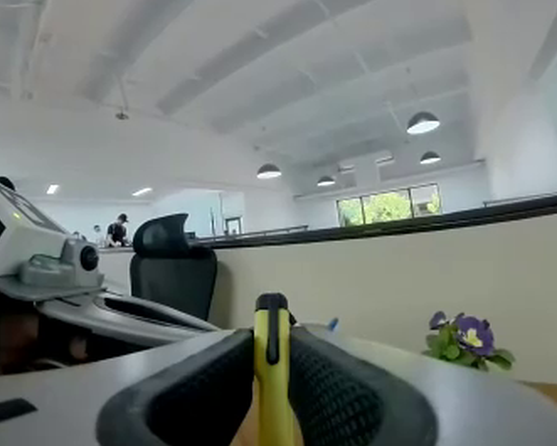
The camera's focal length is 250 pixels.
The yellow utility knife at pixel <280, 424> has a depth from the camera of 0.095 m.
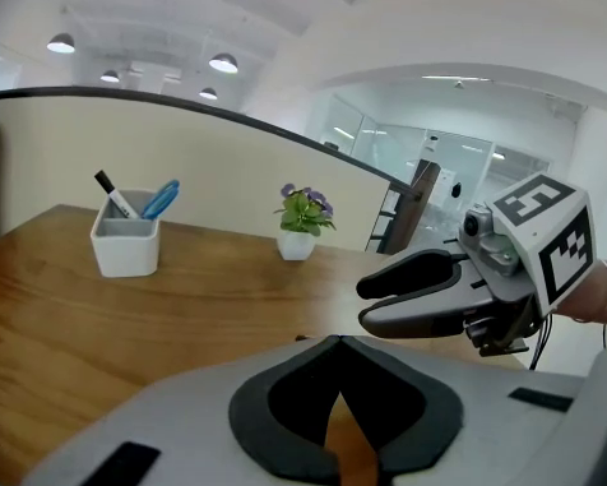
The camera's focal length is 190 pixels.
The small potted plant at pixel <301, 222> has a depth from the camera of 0.342 m.
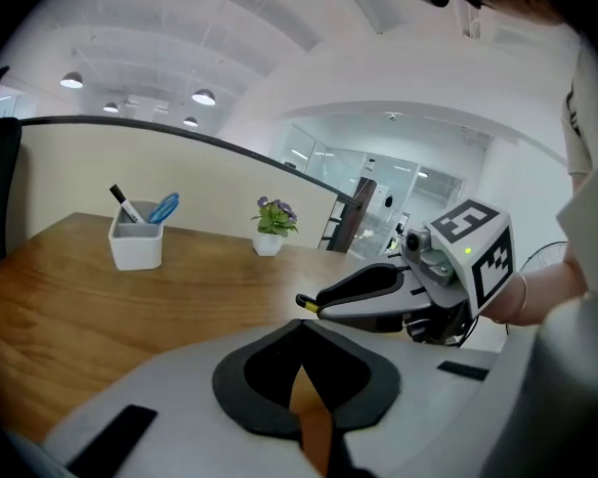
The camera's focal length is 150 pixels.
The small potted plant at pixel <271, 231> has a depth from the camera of 0.368 m.
